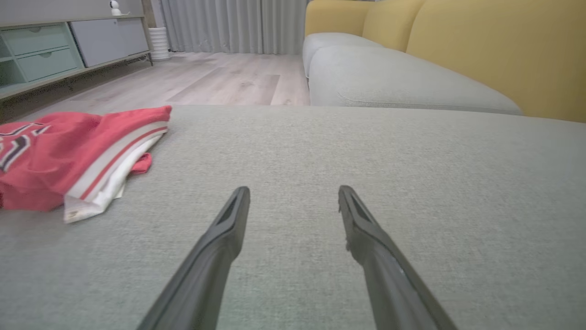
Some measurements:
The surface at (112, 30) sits 184.8 cm from the camera.
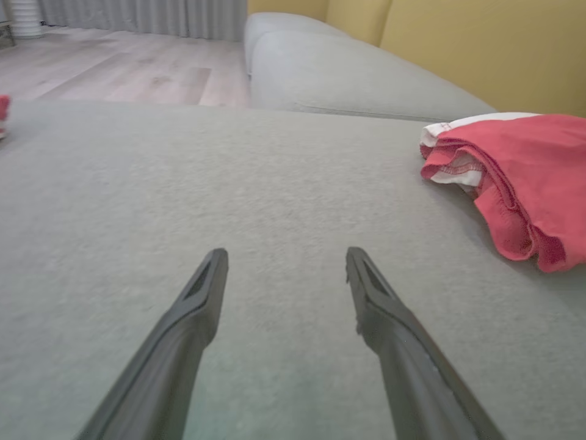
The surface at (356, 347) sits 14.1 cm from the camera.
